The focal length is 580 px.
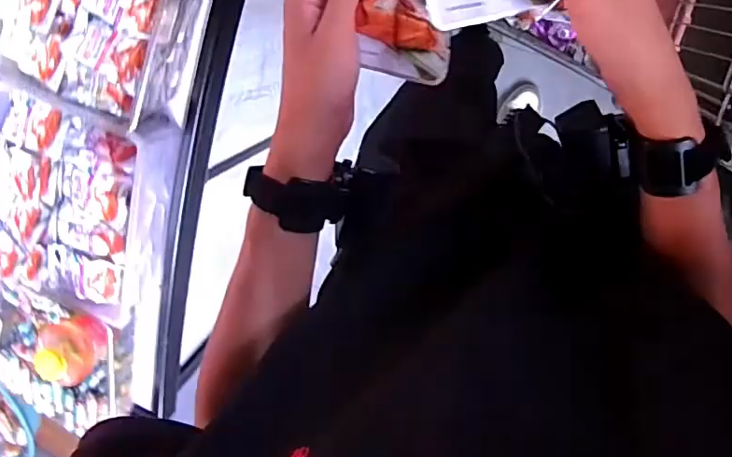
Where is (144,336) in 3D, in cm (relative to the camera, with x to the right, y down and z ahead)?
(-39.3, 20.1, 95.7)

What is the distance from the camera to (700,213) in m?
0.307

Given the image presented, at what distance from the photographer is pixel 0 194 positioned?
769 mm

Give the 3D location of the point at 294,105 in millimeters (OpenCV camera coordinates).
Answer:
(-45, -76, 354)

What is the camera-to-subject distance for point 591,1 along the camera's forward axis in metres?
0.269

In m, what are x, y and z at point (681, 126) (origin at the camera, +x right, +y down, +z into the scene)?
(0.176, -0.053, 0.283)

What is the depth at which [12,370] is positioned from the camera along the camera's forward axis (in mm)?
880

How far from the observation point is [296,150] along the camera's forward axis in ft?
1.173

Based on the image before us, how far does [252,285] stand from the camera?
1.237 ft

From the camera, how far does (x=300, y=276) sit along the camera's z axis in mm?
395

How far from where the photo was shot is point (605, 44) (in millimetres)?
277

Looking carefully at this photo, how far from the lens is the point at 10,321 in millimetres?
946
